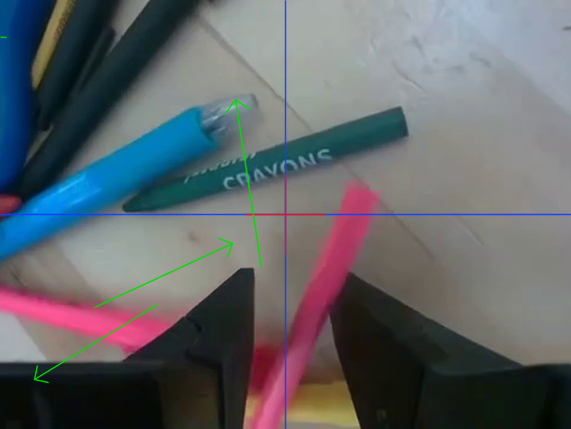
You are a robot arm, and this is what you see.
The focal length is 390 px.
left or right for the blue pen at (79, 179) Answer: left
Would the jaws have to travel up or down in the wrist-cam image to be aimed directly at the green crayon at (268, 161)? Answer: up
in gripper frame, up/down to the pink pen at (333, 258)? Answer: 1.0 cm up
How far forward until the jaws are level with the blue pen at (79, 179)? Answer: ~2.2 cm
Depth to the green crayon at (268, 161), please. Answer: ~10.6 cm
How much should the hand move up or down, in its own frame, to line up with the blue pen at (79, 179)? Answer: 2.4 cm up
